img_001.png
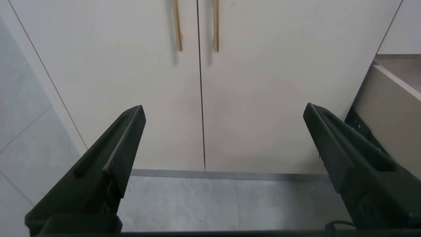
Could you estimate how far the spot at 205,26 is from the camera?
46.2 cm.
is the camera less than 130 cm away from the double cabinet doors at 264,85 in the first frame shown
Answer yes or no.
Yes.
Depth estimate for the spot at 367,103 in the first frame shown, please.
53.6 cm.
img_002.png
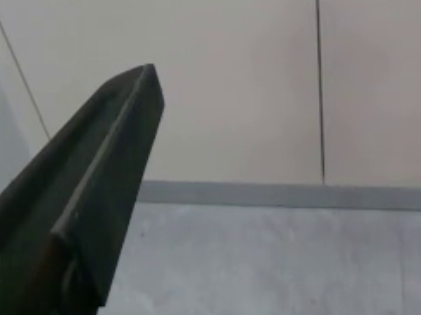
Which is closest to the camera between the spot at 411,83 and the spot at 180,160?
The spot at 411,83.
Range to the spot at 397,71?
68.0 cm.
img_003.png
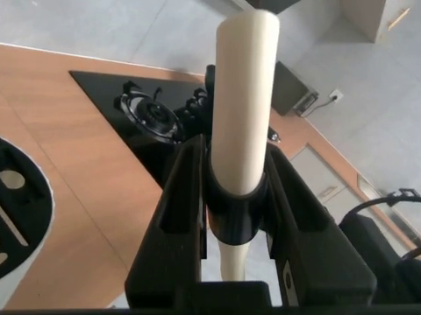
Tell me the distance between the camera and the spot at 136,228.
49.7 cm.
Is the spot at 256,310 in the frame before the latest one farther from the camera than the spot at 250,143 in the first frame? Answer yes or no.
Yes.
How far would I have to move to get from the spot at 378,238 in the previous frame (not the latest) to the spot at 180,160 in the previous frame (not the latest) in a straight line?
34.4 cm.
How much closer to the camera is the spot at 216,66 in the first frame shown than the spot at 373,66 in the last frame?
118.1 cm.
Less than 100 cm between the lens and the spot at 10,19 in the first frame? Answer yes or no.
Yes.
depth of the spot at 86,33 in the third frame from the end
48.2 cm.
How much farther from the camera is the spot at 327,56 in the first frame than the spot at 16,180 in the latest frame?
28.1 cm.
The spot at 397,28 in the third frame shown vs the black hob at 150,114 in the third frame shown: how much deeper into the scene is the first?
83.7 cm.
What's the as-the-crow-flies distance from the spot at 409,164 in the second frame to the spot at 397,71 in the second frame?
17.5 cm.
